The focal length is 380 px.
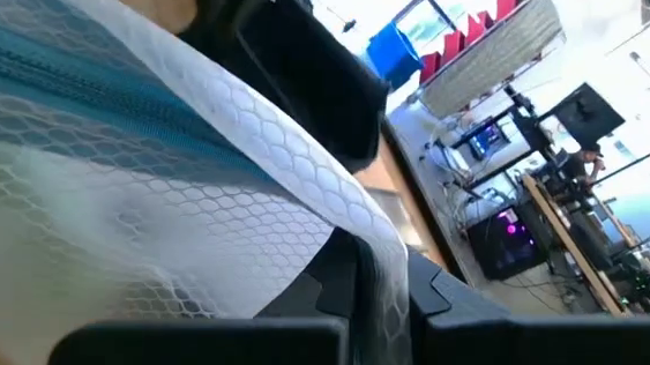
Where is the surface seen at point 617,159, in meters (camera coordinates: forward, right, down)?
(3.332, 2.645, -0.204)

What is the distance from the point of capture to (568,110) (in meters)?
3.174

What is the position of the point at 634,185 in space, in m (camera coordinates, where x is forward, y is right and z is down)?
(3.220, 2.707, 0.025)

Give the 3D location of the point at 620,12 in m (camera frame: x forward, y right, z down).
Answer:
(3.790, 3.064, -1.764)

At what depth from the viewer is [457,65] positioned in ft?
12.452

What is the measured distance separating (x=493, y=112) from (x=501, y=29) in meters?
0.811

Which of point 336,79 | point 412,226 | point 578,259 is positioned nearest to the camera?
point 336,79

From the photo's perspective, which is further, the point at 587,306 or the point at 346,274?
the point at 587,306

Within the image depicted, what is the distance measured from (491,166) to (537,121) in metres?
0.561

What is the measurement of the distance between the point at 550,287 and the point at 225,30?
3939 millimetres

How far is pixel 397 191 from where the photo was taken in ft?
2.207

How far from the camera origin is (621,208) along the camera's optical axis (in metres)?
3.235

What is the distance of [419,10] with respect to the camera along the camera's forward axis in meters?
3.886

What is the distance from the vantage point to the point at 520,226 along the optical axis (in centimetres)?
294.8

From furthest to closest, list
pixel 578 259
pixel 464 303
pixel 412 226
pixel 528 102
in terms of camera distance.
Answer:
pixel 528 102, pixel 578 259, pixel 412 226, pixel 464 303

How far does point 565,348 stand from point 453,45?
434.8 centimetres

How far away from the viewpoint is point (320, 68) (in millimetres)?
479

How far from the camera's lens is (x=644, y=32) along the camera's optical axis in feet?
12.236

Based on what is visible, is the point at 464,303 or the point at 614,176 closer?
the point at 464,303

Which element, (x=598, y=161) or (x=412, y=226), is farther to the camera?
(x=598, y=161)

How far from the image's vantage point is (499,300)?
2841 millimetres

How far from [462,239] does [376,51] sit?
2.161 meters

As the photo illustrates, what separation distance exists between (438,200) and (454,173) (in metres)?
0.539
